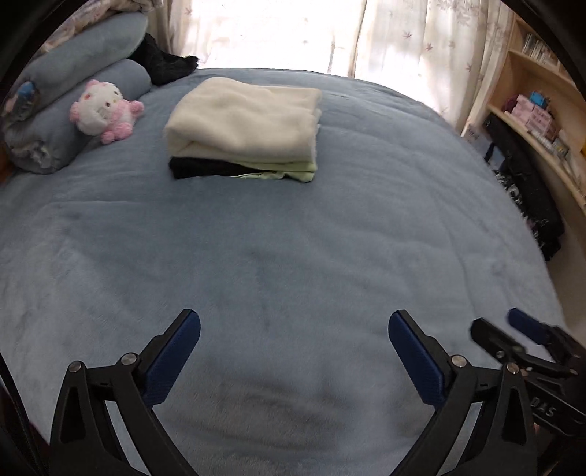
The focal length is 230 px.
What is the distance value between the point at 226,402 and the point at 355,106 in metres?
0.853

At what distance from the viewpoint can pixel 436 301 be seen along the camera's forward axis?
0.254 metres

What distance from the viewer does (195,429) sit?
0.146 m

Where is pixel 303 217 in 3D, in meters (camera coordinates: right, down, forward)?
(0.017, -0.043, 0.315)

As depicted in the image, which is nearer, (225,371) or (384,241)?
(225,371)

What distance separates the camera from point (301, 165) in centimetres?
36.0

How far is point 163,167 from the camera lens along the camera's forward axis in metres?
0.373

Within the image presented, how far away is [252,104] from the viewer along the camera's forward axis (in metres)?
0.362

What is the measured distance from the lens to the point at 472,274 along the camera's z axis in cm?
29.5

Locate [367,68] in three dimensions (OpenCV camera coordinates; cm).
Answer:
(44.5, -104.2, 94.2)

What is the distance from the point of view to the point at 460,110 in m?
0.885

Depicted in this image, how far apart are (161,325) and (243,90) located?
46.3 centimetres

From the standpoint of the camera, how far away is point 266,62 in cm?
95.4

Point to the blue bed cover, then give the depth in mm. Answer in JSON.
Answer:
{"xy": [293, 238], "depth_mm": 288}

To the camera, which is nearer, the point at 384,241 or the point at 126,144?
the point at 384,241

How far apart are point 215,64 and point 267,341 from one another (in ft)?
4.603

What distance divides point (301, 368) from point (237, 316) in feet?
0.274

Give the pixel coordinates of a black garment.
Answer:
(165,64)

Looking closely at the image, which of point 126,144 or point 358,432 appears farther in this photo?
point 126,144
